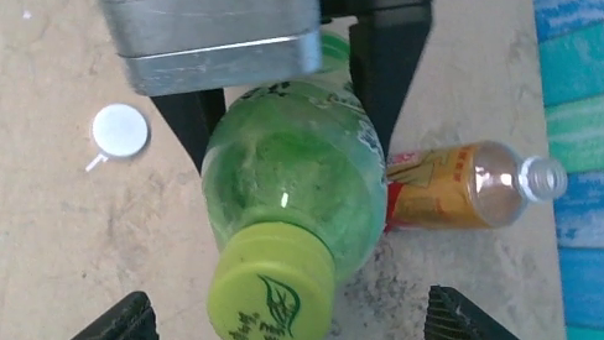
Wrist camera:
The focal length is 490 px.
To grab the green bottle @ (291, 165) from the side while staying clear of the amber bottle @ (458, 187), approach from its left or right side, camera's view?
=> left
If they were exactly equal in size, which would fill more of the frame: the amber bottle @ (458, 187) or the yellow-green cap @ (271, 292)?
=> the yellow-green cap
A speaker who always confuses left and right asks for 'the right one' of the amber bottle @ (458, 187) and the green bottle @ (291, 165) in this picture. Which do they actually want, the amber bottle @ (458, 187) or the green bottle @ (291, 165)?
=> the green bottle
